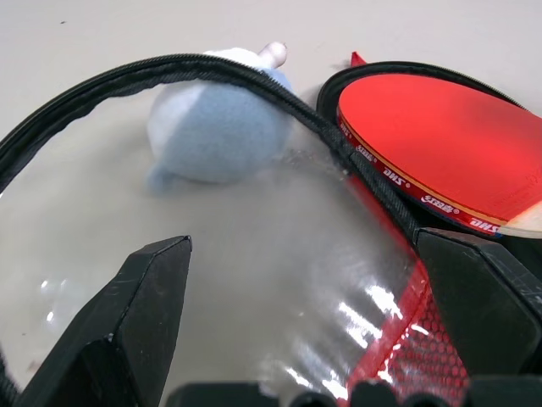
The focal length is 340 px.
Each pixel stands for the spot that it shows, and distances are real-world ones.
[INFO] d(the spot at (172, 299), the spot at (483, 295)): 0.07 m
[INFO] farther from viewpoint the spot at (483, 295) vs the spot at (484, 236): the spot at (484, 236)
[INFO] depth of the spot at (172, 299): 0.08 m
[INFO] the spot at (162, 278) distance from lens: 0.08 m
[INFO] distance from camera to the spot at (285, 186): 0.20 m
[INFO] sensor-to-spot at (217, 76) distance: 0.15 m
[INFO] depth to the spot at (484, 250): 0.08 m
